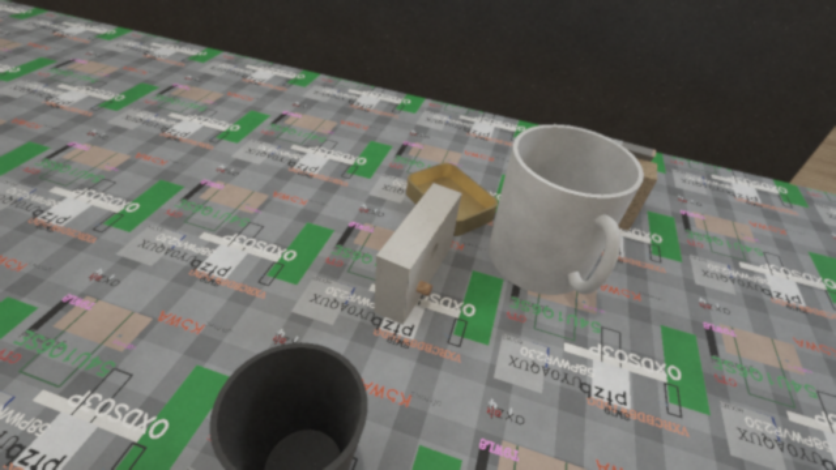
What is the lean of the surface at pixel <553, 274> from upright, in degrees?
2
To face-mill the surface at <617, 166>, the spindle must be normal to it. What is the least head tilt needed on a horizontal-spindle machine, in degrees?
1
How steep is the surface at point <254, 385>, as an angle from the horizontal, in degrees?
82
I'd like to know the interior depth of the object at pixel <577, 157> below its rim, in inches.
4.1
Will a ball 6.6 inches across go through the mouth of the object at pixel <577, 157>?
No.
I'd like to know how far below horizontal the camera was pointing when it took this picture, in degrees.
43
